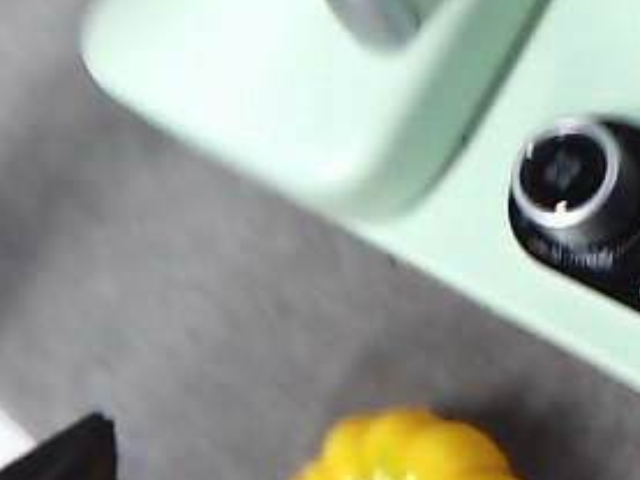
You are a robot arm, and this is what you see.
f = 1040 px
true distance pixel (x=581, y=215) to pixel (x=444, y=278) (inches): 2
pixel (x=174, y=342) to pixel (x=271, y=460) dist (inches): 3
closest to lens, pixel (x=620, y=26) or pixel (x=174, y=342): pixel (x=620, y=26)
